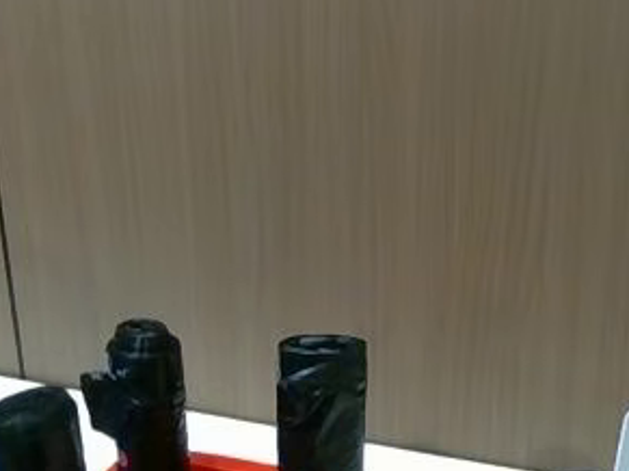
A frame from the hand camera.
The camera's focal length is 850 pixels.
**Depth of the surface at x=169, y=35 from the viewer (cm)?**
~61 centimetres

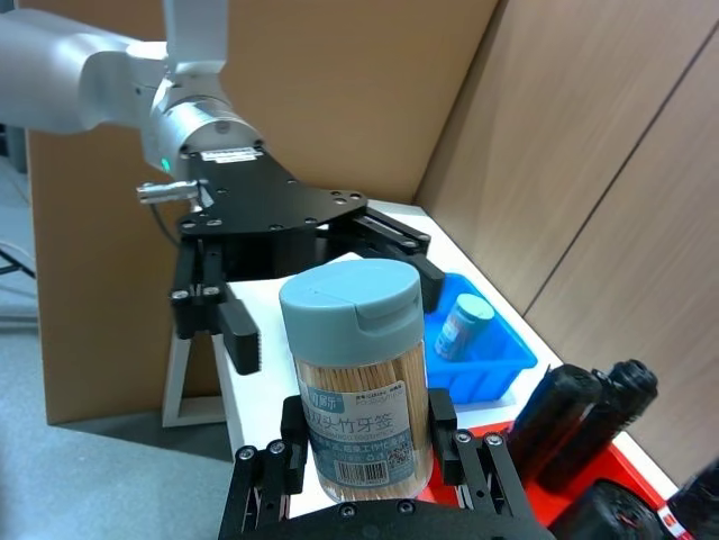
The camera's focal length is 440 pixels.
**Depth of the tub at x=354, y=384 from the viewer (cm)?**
~13 centimetres

